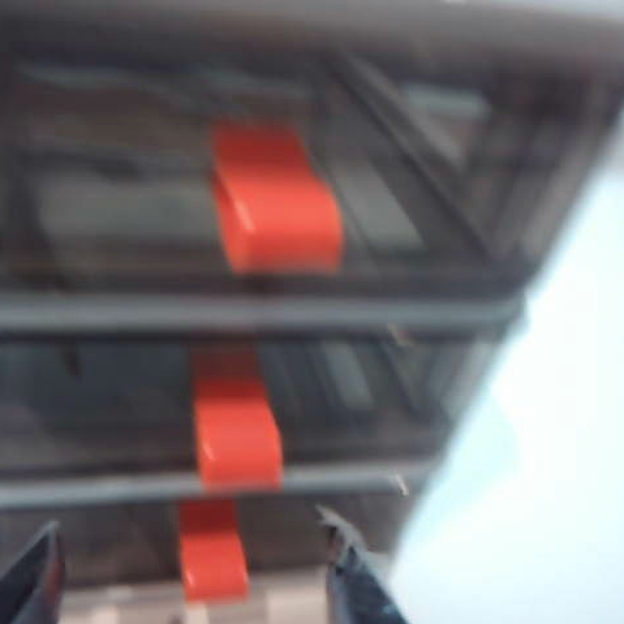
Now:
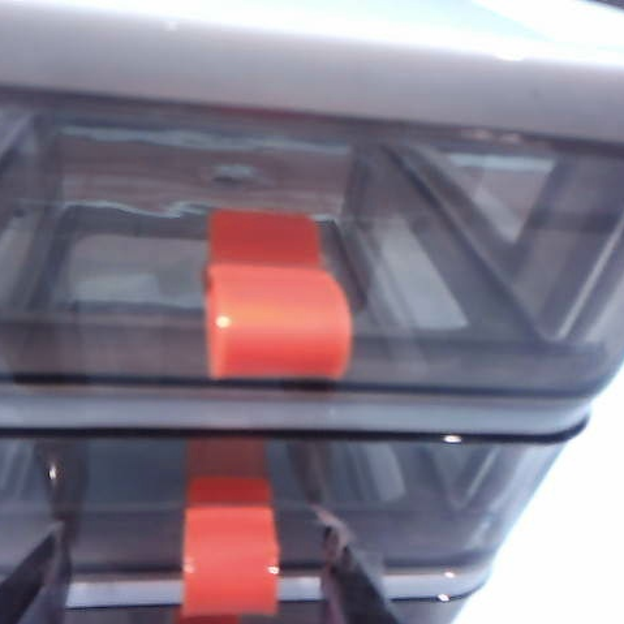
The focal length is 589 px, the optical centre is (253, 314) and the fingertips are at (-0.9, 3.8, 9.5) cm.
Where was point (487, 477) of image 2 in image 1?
[440, 378]
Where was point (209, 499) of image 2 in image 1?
[213, 395]
